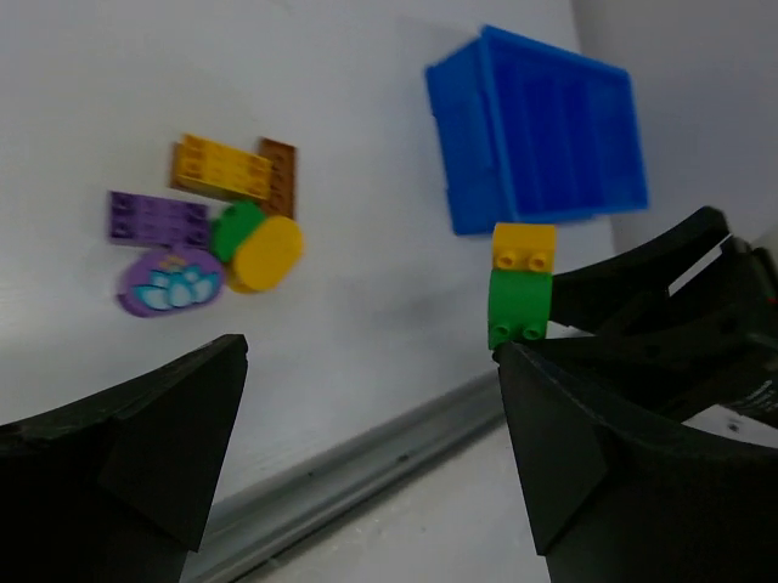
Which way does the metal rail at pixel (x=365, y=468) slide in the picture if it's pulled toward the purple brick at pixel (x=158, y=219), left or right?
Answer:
left
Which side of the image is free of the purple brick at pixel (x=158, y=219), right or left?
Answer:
right
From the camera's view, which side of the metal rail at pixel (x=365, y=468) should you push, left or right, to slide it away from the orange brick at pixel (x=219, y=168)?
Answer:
left
